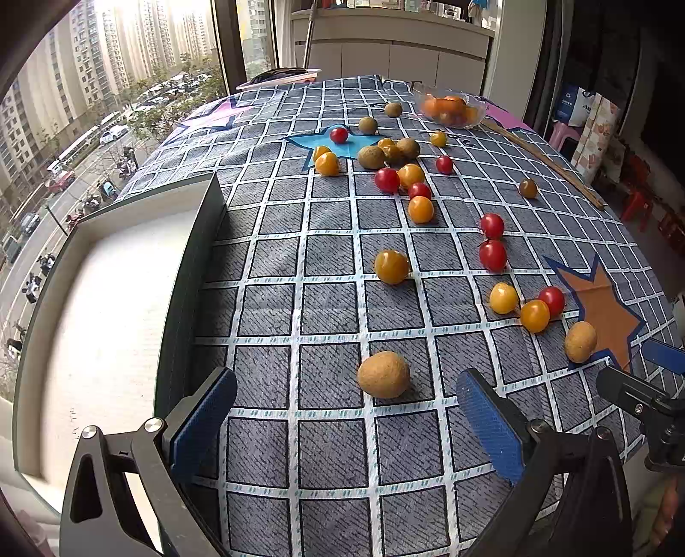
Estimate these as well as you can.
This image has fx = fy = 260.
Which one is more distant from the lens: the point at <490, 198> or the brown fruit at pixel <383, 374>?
The point at <490, 198>
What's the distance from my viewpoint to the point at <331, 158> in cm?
Approx. 22.9 centimetres
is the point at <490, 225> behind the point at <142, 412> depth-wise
Yep
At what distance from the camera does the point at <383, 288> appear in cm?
Approx. 16.9 centimetres
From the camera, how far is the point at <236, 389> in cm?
Approx. 10.4 centimetres
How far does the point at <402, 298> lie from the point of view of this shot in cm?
Approx. 16.5 centimetres
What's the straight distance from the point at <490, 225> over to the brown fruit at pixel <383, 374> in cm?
Approx. 15.2 centimetres
